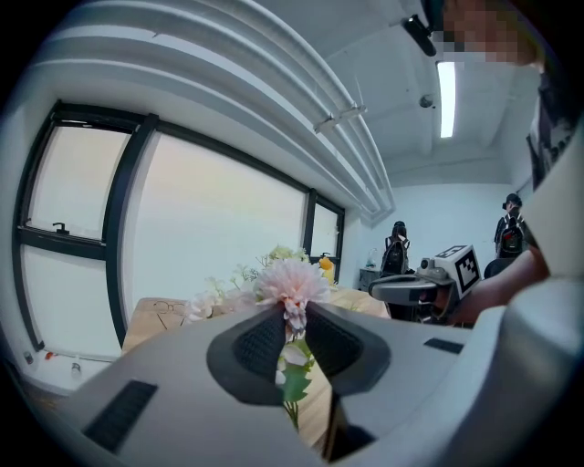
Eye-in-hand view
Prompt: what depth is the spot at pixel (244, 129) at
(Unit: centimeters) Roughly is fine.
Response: About 72cm.

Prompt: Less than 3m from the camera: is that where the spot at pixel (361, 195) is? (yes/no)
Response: Yes

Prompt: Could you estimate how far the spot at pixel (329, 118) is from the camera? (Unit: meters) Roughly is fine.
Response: Depth: 0.78m.

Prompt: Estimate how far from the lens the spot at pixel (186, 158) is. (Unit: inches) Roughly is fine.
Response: The depth is 29in.

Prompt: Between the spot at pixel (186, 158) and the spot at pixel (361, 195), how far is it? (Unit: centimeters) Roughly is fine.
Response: It's about 218cm.

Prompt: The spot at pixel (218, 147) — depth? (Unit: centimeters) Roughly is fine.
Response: It's roughly 84cm from the lens.

